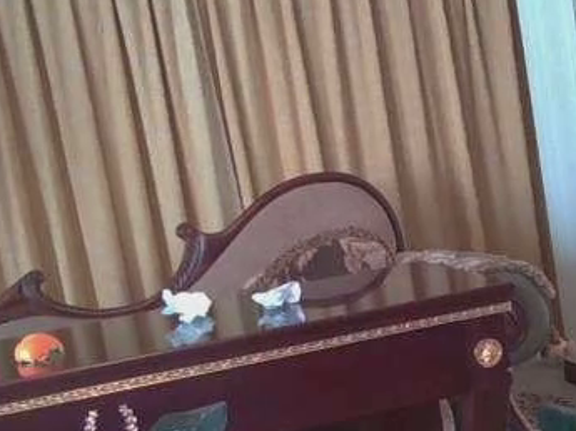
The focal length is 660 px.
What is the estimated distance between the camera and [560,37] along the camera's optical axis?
244.1cm

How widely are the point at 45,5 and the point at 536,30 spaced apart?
2063 millimetres

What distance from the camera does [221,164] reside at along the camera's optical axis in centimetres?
299.6

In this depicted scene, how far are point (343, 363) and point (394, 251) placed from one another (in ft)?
5.28

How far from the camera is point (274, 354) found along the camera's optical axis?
2.950ft

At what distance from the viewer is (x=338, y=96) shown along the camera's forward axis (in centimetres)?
309.9

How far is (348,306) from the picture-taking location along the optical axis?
962 mm

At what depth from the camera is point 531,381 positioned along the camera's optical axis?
2.73 metres

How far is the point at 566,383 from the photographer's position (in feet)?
8.75

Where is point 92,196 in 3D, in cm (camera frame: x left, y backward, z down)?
(83.8, -293.7, -7.9)

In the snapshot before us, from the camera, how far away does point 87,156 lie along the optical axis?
294.0cm

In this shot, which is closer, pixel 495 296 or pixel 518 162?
pixel 495 296

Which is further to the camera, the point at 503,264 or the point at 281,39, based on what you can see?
the point at 281,39

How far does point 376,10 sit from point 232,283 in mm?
1555

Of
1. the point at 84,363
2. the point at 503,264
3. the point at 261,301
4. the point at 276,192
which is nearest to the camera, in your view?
the point at 84,363

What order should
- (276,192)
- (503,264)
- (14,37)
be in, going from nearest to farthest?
(503,264) → (276,192) → (14,37)

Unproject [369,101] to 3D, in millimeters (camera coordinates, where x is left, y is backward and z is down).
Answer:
(-394, -3104, -538)

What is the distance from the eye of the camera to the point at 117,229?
296.3cm

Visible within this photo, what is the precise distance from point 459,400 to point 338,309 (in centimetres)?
23.0

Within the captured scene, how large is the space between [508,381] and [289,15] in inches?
96.82

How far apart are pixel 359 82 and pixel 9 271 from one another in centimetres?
177.5

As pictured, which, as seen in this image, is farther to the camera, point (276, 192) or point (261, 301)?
point (276, 192)

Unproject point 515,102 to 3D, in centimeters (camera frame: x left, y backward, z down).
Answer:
(-113.0, -318.4, -56.0)
